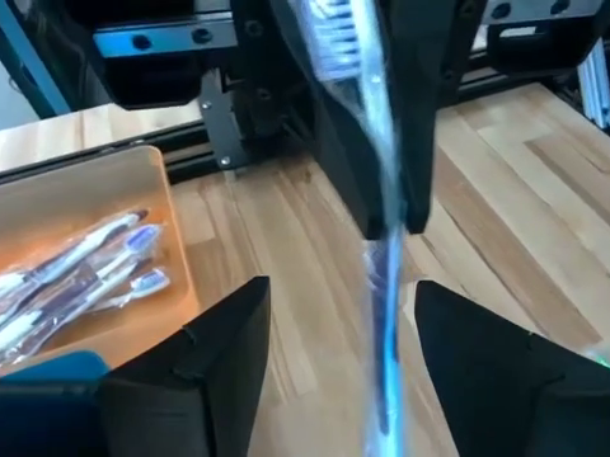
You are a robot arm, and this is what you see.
I'd like the distance from the camera to point (514, 262).
(A) 0.117 metres (B) 0.066 metres (C) 0.361 metres (D) 0.205 metres
(C) 0.361 metres
Would you say point (168, 112) sits under 0.2 metres away from the camera?
(A) Yes (B) No
(B) No
Point (148, 364) or point (392, 199), farther from camera?
(A) point (392, 199) (B) point (148, 364)
(A) point (392, 199)
Find the real distance, not the image one, between point (47, 344) and point (392, 199).
(A) 0.339 metres (B) 0.146 metres (C) 0.223 metres (D) 0.096 metres
(A) 0.339 metres
distance from camera to point (127, 67)?
(A) 0.363 metres (B) 0.236 metres (C) 0.154 metres
(C) 0.154 metres
Is point (47, 344) out past 0.5 metres from the camera?
(A) No (B) Yes
(A) No
Please tell me the depth of point (516, 234) as seen from the camera.
(A) 0.244 metres (B) 0.380 metres (C) 0.593 metres
(B) 0.380 metres
How far would I have to move to get from point (514, 262) to point (516, 234) in a straight line?
(A) 0.033 metres (B) 0.009 metres (C) 0.017 metres
(A) 0.033 metres
